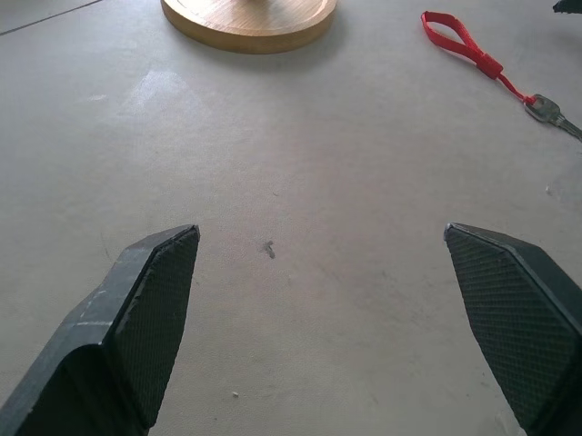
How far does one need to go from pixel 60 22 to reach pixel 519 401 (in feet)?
1.010

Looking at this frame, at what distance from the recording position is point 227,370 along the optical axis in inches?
5.33

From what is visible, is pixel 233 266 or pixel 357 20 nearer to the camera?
pixel 233 266

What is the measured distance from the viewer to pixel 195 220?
6.66 inches

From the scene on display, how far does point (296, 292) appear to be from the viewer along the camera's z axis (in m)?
0.157

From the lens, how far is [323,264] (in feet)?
0.542

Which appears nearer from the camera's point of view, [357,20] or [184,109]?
[184,109]

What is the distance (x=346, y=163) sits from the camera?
7.85 inches

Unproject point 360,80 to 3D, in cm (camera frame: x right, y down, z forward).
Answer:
(4.7, -9.2, 23.9)

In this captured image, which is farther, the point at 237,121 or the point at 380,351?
the point at 237,121

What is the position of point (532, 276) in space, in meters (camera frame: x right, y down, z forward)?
(0.045, 0.011, 0.066)

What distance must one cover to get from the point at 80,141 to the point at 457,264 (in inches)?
7.24

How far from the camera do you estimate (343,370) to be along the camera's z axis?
5.55 inches

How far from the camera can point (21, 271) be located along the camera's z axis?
14.6 centimetres

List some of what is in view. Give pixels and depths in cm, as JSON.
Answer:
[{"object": "keychain", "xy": [468, 44], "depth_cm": 26.2}]

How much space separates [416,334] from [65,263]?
0.491 ft

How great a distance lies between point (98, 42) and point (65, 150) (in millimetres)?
94

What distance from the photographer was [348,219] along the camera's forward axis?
0.180 m
